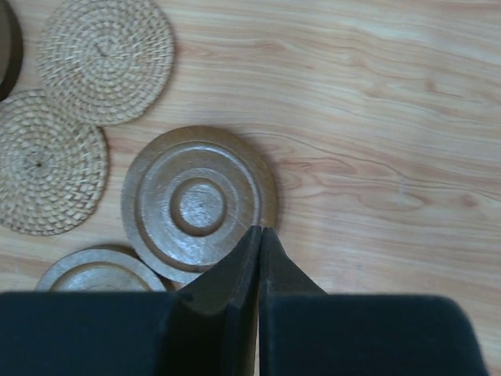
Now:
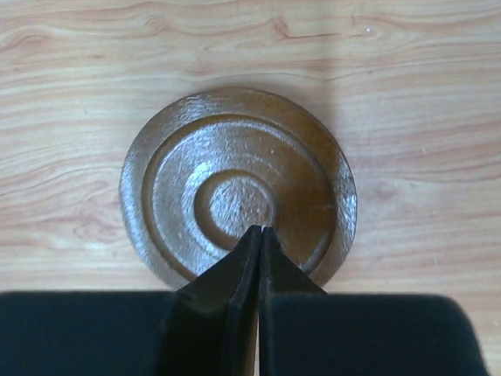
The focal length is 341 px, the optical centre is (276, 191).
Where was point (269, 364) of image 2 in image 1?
on the gripper
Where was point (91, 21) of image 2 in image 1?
[314, 47]
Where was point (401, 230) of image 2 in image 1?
[475, 232]
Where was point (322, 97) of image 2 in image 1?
[443, 130]
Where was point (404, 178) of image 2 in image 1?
[483, 195]
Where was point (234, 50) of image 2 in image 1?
[398, 88]
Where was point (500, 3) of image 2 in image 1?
out of view
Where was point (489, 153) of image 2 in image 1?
out of view
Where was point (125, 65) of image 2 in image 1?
[325, 77]
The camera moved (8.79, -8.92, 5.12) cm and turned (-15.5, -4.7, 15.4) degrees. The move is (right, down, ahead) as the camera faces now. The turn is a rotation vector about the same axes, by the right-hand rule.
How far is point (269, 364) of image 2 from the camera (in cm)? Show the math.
In image 1: it moves with the camera, so can't triangulate
Estimated depth ≈ 3.0 cm
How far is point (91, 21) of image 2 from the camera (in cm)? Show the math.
In image 1: (314, 47)
Lens distortion: small
Corrected for the turn = (314, 47) rotated by (15.5, 4.7, -15.4) degrees = (291, -91)
Disparity in x = 291 − 91 = 200 px
Pixels from centre = 291 − 276 = 15 px
Depth = (focal length × move right − pixels from centre × move ahead) ÷ disparity = (341 × 8.79 − 15 × 5.12) ÷ 200 = (2997.39 − 76.8) ÷ 200 = 2920.59 ÷ 200 = 14.6 cm
